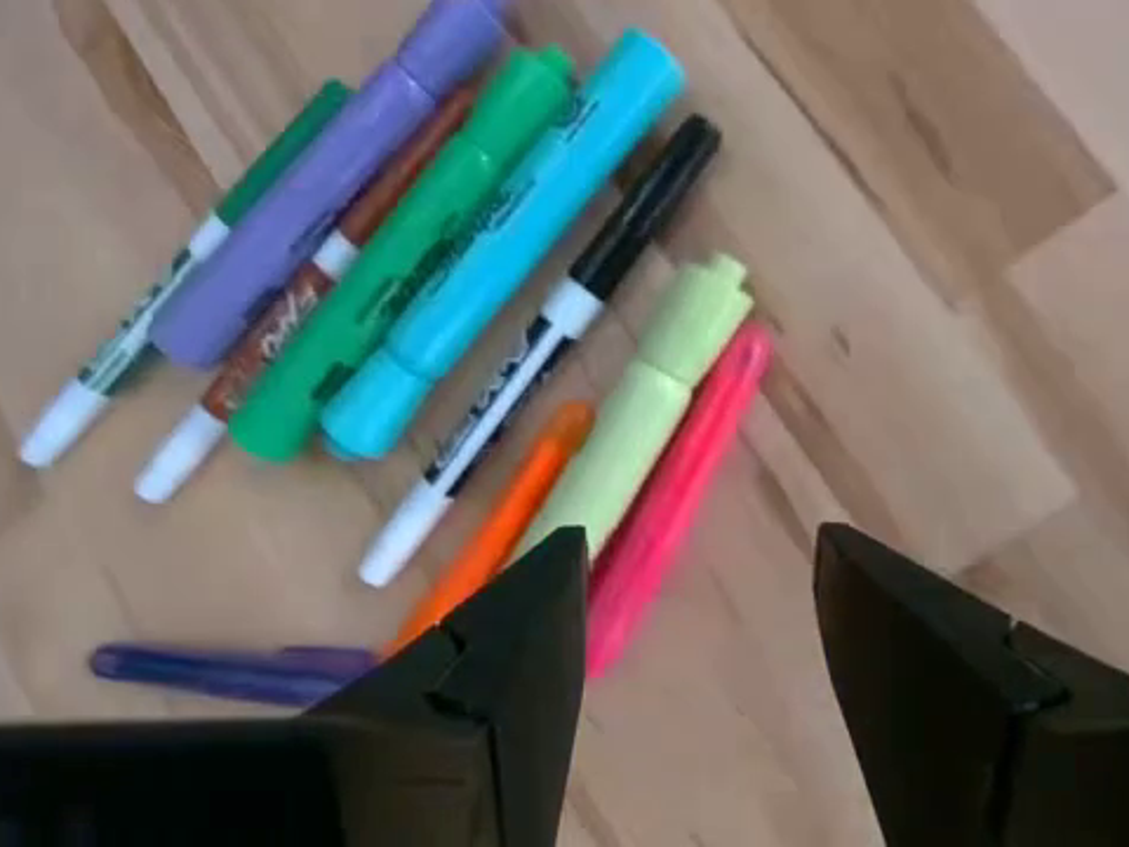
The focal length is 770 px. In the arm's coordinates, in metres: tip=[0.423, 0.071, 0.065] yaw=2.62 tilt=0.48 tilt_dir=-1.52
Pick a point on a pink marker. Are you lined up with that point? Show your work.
Pink marker: at (690, 481)
Going straight down, the gripper lands at: (764, 515)
Gap right in the image ~ -0.015 m
Gap up in the image ~ 0.009 m
Image right, in the arm's axes = (cos(yaw), sin(yaw)) = (cos(2.62), sin(2.62)) = (-0.867, 0.498)
Image up, in the arm's axes = (-sin(yaw), cos(yaw)) = (-0.498, -0.867)
Move = gap right * image right + gap up * image up = -0.015 * (-0.867, 0.498) + 0.009 * (-0.498, -0.867) = (0.009, -0.015) m
Target = tip + move = (0.423, 0.071) + (0.009, -0.015) = (0.432, 0.056) m
Distance to move = sqrt(0.009**2 + (-0.015)**2) = 0.017 m
Lined up (within 0.02 m)? 0.017 < 0.02, so yes
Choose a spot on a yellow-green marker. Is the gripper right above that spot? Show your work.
Yellow-green marker: at (643, 412)
Going straight down, the gripper lands at: (764, 515)
Gap right in the image ~ -0.025 m
Gap up in the image ~ 0.024 m
Image right, in the arm's axes = (cos(yaw), sin(yaw)) = (cos(2.62), sin(2.62)) = (-0.867, 0.498)
Image up, in the arm's axes = (-sin(yaw), cos(yaw)) = (-0.498, -0.867)
Move = gap right * image right + gap up * image up = -0.025 * (-0.867, 0.498) + 0.024 * (-0.498, -0.867) = (0.010, -0.033) m
Target = tip + move = (0.423, 0.071) + (0.010, -0.033) = (0.433, 0.038) m
Distance to move = sqrt(0.010**2 + (-0.033)**2) = 0.034 m
Lined up (within 0.02 m)? 0.034 >= 0.02, so no
